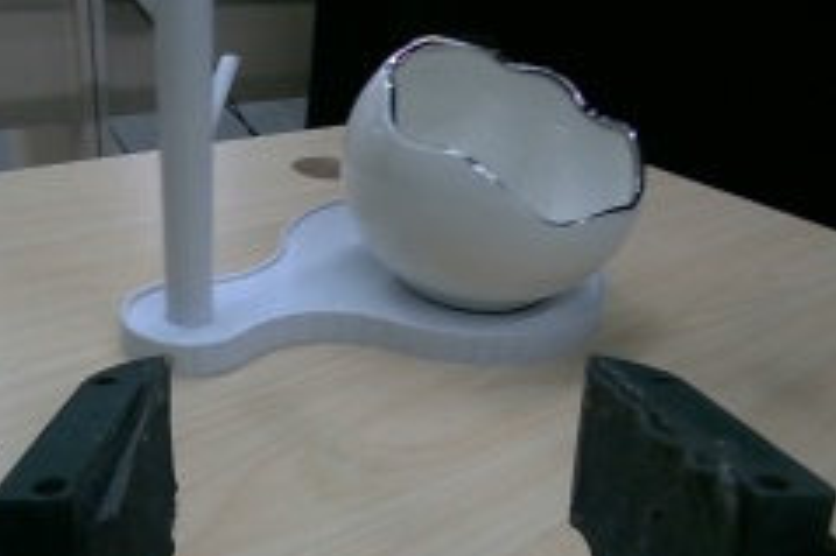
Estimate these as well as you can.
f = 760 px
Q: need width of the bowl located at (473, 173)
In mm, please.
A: About 124mm.
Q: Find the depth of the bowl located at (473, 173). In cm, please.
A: About 28.9cm.
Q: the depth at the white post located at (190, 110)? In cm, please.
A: About 27.3cm.
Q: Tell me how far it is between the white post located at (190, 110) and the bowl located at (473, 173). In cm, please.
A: About 10.8cm.
